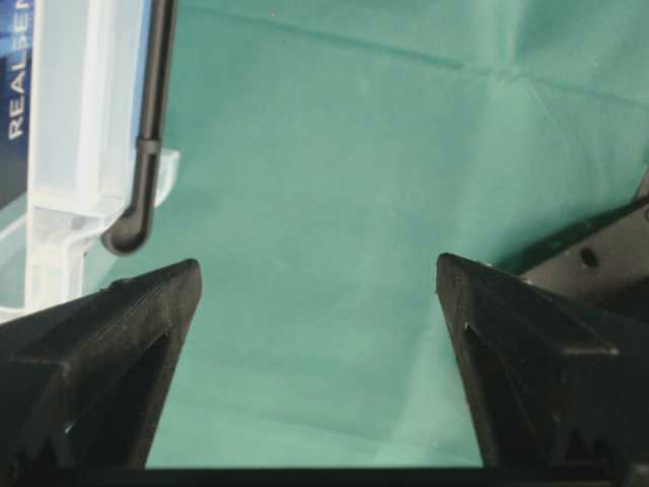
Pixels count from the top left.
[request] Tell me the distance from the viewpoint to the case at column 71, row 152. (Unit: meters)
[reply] 0.195
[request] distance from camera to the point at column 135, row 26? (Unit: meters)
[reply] 0.191
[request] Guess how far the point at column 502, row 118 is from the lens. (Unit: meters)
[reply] 0.349
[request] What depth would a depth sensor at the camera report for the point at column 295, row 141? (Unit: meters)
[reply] 0.360
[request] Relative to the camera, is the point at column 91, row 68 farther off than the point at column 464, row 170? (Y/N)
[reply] N
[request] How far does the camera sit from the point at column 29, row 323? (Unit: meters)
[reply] 0.106
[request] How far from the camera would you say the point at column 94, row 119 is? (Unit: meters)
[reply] 0.193
